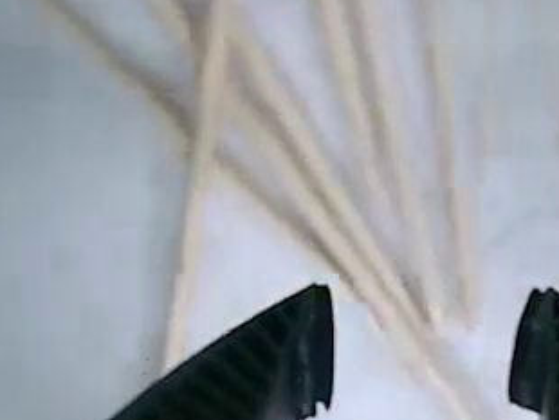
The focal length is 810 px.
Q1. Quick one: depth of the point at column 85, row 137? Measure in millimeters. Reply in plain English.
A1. Looking through the camera, the point at column 85, row 137 is about 198 mm away.

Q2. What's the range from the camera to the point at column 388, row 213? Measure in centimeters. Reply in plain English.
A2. Looking through the camera, the point at column 388, row 213 is about 19.9 cm away.

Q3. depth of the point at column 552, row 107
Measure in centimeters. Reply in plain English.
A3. The camera sees the point at column 552, row 107 at a depth of 18.8 cm.

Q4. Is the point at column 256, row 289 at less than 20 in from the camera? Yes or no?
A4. yes

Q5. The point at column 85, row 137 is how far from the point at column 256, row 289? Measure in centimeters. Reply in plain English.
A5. Between the point at column 256, row 289 and the point at column 85, row 137, the distance is 5.5 cm.

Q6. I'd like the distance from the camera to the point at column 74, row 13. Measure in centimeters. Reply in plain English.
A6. The range from the camera to the point at column 74, row 13 is 19.0 cm.

